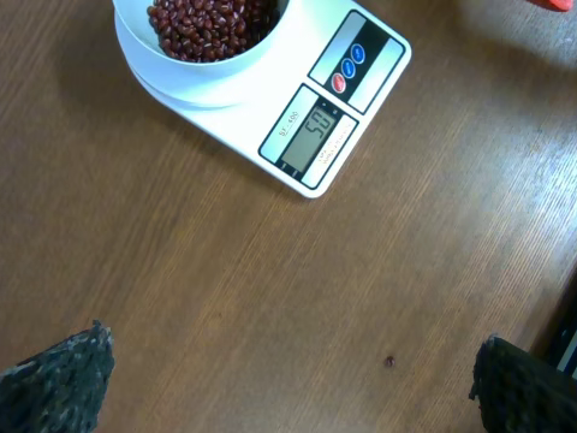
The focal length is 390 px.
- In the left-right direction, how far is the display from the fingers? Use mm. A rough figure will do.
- Right by 13 mm
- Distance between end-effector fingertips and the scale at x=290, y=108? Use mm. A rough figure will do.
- 246 mm
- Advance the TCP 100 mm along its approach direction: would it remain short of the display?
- Yes
